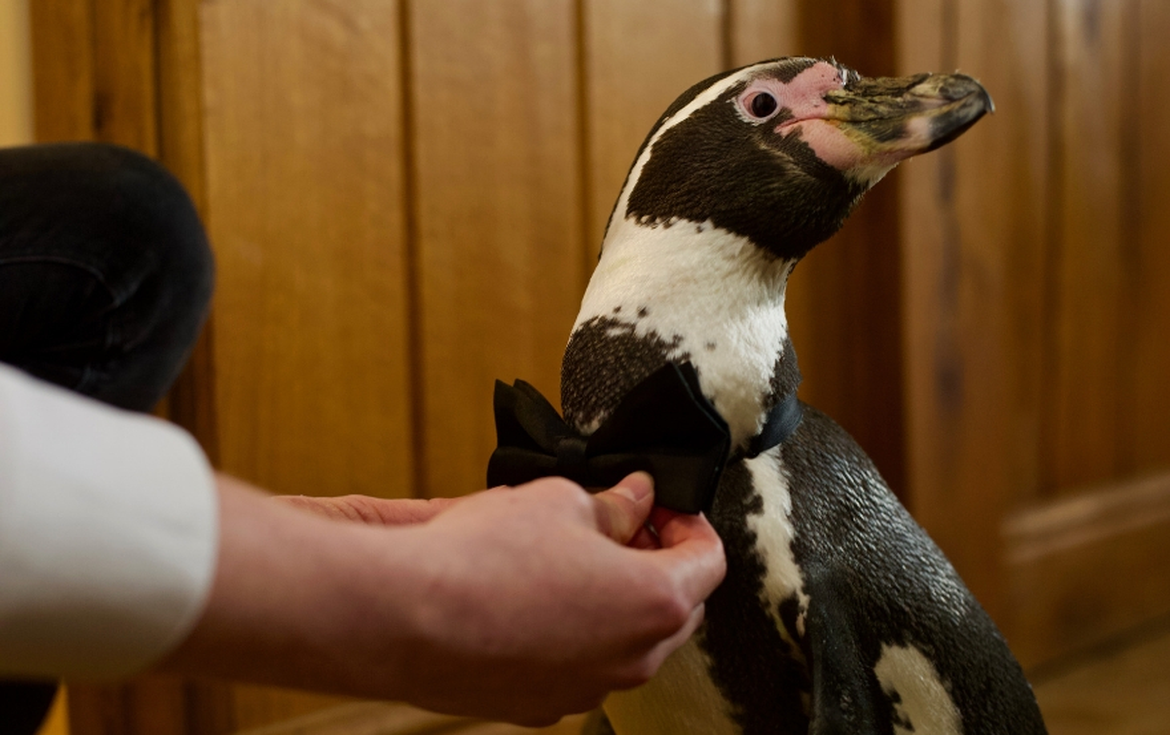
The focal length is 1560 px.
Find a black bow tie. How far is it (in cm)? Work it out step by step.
Pixel: (629, 440)
Edges: (499, 440), (794, 429)
Size in the image = √((794 - 499)² + (440 - 429)²) = 295 px
Physical size ≈ 11.5 cm
Depth = focal length × physical size / size in the image = 1560 × 11.5 / 295 = 60.8 cm
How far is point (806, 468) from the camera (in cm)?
64.9
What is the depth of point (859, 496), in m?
0.657
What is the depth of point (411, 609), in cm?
49.9
